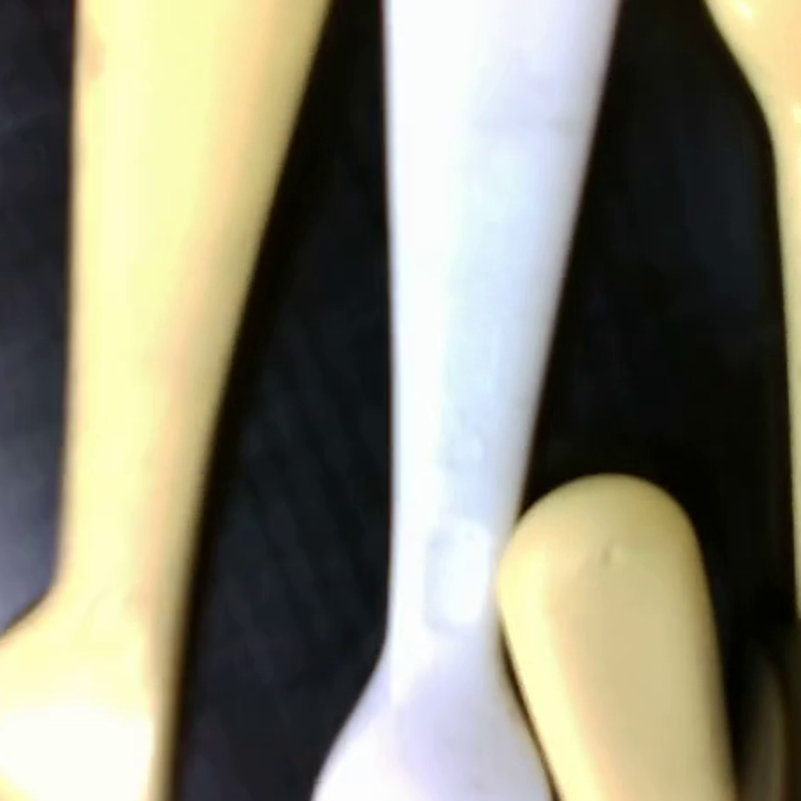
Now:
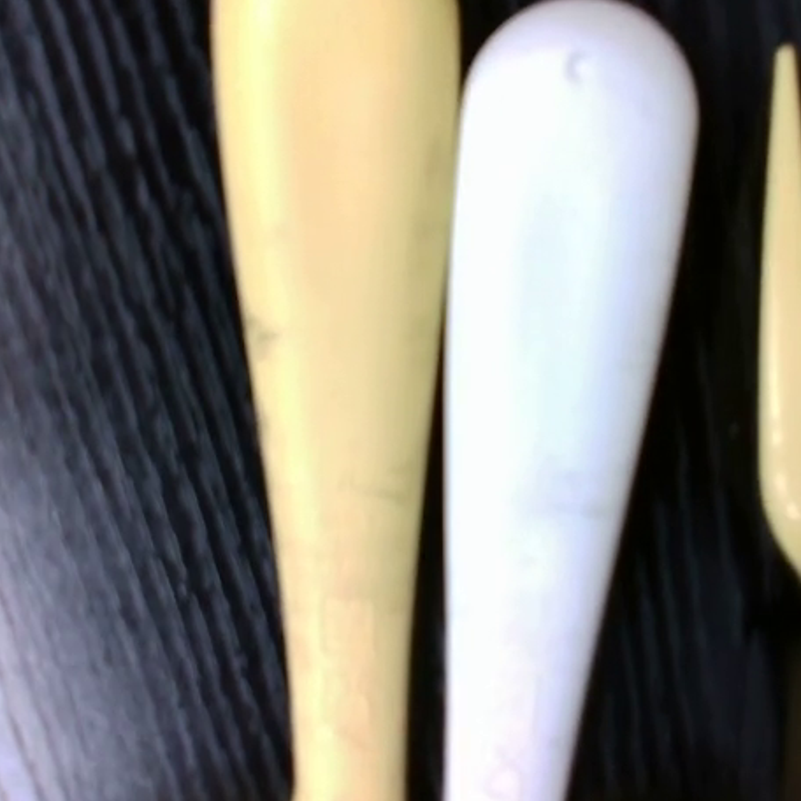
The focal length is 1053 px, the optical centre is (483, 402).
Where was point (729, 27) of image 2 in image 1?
out of view
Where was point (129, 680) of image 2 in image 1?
out of view
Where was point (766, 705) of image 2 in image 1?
on the gripper
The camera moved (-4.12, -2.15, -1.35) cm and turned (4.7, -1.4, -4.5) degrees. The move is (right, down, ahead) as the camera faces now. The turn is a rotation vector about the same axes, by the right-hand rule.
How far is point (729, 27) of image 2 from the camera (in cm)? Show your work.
Match in image 1: out of view, so can't triangulate
Depth by eye ≈ 9.9 cm
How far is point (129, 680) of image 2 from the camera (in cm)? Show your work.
Match in image 1: out of view, so can't triangulate
Depth by eye ≈ 12.1 cm
